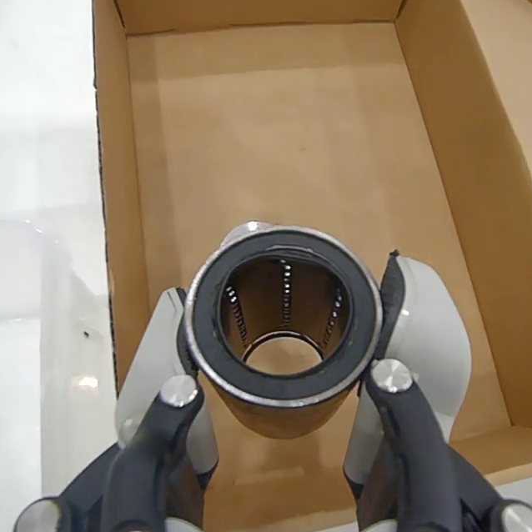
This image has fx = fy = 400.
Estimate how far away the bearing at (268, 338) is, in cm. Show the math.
True span ≈ 5.1 cm
Endpoints: (221, 396), (345, 246)
Span in pixels = √((345 − 221)² + (396 − 246)²) = 195 px
Depth = focal length × true span ÷ span in pixels = 400 × 5.1 ÷ 195 = 10.5 cm
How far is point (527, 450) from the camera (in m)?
0.183
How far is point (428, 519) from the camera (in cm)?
6.2
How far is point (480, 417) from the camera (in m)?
0.232
